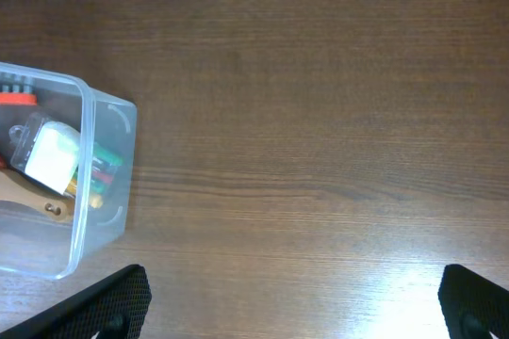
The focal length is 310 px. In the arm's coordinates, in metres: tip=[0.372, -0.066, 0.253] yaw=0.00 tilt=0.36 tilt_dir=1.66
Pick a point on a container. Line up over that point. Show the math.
Container: at (41, 246)
Going straight down, the gripper lands at: (299, 182)
Gap right in the image ≈ -0.326 m
Gap up in the image ≈ -0.084 m
Image right, in the arm's axes = (cos(yaw), sin(yaw)) = (cos(0.00), sin(0.00)) = (1.000, 0.000)
Image up, in the arm's axes = (-sin(yaw), cos(yaw)) = (0.000, 1.000)
Move = gap right · image right + gap up · image up = -0.326 · (1.000, 0.000) + (-0.084) · (0.000, 1.000) = (-0.326, -0.084) m
Target = tip + move = (0.372, -0.066) + (-0.326, -0.084) = (0.046, -0.150) m
Distance to move = √((-0.326)² + (-0.084)²) = 0.337 m
Lined up before the move (within 0.02 m)? 0.337 ≥ 0.02, so no
